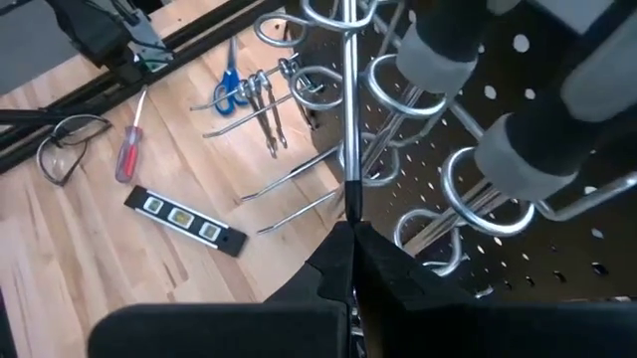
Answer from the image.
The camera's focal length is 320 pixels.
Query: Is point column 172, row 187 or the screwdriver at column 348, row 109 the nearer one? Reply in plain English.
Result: The screwdriver at column 348, row 109 is the nearer one.
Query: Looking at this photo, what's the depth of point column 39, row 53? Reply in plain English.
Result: Roughly 176.6 centimetres.
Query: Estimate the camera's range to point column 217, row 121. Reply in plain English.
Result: Roughly 60.3 centimetres.
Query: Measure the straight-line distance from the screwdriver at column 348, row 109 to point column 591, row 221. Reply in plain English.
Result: Around 10.1 centimetres, point to point.
